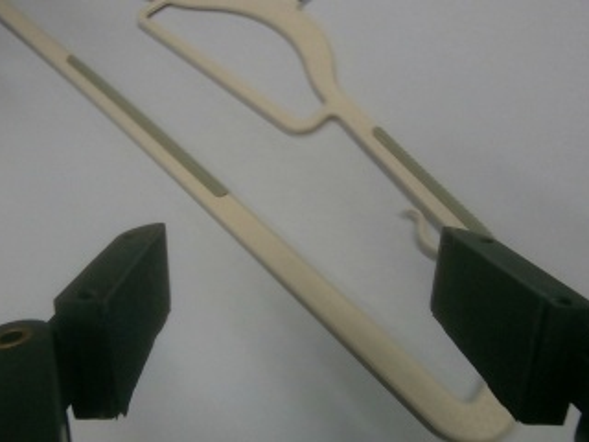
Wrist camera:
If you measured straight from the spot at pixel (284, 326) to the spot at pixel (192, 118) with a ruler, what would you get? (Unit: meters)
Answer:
Around 0.121 meters.
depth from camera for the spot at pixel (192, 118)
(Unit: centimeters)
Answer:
About 20.9 centimeters.
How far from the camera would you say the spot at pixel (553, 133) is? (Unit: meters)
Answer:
Its depth is about 0.194 meters.
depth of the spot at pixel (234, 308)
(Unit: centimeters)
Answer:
Roughly 16.0 centimeters.
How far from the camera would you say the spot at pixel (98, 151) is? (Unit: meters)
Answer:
0.201 meters from the camera.
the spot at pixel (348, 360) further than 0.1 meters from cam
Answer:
yes
